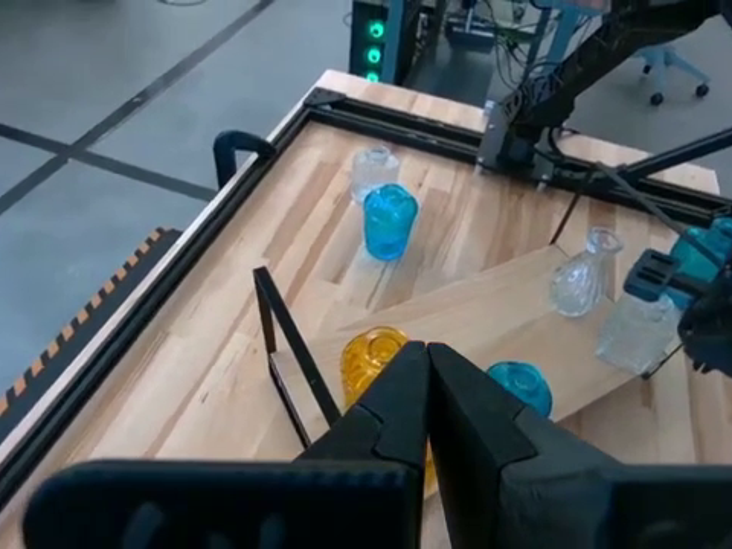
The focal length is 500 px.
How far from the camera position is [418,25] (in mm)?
2523

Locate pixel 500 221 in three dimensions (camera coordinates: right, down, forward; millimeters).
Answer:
(207, -81, 751)

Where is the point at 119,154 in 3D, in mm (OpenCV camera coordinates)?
(-1049, -511, 2144)

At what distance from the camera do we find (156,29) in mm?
2902

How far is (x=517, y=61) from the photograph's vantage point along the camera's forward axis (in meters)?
2.697

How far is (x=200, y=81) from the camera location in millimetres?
2578

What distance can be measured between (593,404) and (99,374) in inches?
21.48

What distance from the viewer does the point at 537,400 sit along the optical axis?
1.314 ft

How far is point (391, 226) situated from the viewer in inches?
24.74

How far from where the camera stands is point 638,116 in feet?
8.987

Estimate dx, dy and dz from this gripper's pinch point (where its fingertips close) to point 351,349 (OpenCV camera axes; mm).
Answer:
(-27, 45, 321)

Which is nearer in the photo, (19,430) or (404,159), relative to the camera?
(19,430)

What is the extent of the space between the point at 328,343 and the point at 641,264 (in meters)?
0.319

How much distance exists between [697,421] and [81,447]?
663 mm

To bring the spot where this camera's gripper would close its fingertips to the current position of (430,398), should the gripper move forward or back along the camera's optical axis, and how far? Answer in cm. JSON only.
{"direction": "back", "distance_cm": 2.6}

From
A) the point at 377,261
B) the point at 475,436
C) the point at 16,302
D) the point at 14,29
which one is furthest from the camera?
the point at 14,29

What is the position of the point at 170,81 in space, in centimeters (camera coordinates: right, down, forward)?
(-100.0, -98.8, 256.4)

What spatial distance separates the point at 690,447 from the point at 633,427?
6.3cm

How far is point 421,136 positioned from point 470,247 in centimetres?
25.6

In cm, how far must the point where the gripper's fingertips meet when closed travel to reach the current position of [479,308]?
48.6

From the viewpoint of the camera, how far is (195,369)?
0.551 metres

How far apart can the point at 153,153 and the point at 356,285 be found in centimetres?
185.5

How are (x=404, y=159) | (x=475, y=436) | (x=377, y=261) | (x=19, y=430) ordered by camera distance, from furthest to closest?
(x=404, y=159)
(x=377, y=261)
(x=19, y=430)
(x=475, y=436)

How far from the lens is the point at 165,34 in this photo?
9.462 feet

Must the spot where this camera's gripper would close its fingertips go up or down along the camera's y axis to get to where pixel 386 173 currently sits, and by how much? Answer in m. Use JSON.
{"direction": "up", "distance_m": 0.165}

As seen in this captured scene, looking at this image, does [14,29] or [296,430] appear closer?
[296,430]

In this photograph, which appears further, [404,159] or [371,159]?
[404,159]
